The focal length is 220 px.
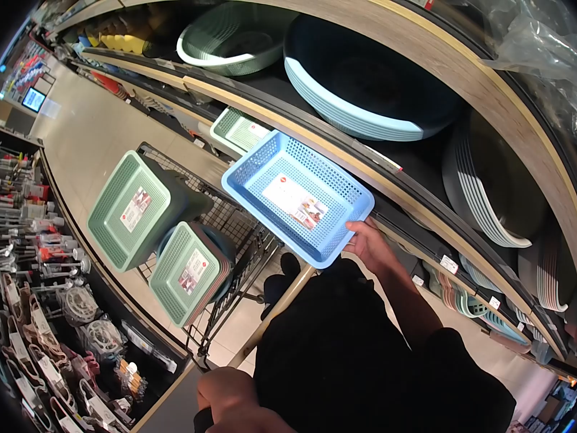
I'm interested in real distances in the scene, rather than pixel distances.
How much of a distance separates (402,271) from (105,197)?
823mm

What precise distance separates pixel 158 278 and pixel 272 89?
0.642m

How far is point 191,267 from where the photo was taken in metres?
0.624

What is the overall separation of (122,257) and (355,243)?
2.255ft

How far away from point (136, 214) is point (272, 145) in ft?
1.589

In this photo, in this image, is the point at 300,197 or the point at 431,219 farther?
the point at 300,197

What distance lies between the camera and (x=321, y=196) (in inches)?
19.98

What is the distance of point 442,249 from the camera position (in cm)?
63.7

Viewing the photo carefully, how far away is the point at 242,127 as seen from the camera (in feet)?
2.358

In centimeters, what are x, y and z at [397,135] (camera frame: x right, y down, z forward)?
(14.6, -11.0, 25.9)

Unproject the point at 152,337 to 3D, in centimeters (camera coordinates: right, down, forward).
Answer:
(-102.4, 89.3, 124.1)

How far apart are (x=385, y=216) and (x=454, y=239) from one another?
0.312m

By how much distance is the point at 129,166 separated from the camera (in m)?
0.542

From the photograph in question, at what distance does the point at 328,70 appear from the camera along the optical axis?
1.142ft

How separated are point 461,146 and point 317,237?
34.1 centimetres

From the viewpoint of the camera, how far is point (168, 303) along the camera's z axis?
584 millimetres

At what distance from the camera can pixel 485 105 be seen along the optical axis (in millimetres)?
100

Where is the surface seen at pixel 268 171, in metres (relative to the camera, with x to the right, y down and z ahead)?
(-0.046, -0.106, 0.513)

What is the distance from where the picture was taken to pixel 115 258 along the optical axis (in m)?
0.523
